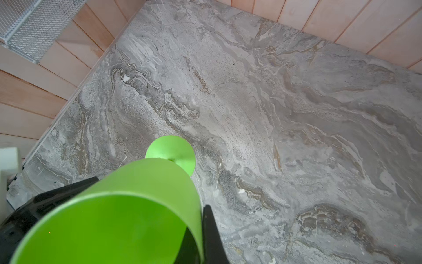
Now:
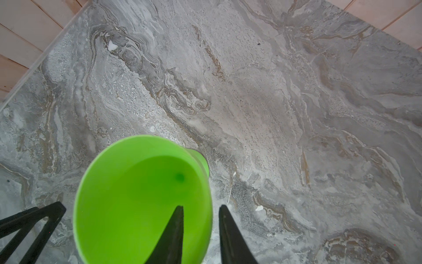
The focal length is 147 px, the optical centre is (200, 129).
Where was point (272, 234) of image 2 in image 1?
[253, 212]
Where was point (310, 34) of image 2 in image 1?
[273, 52]
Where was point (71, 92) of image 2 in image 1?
[98, 114]
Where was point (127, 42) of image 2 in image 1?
[136, 74]
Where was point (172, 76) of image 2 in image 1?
[170, 95]
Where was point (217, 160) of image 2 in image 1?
[206, 155]
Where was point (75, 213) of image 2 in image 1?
moved
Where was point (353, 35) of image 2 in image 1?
[309, 48]
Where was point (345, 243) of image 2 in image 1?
[316, 216]
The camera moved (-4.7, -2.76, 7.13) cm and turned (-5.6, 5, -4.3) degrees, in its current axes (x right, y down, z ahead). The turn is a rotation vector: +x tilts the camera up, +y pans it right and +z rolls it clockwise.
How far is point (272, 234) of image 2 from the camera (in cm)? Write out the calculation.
Match in image 1: (253, 212)
Lens distortion: small, but non-square pixels can throw off triangulation
Depth by eye ~ 22.8 cm
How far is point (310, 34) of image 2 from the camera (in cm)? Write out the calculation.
Match in image 1: (273, 52)
Lens distortion: small, but non-square pixels can throw off triangulation
Depth by eye ~ 27.3 cm
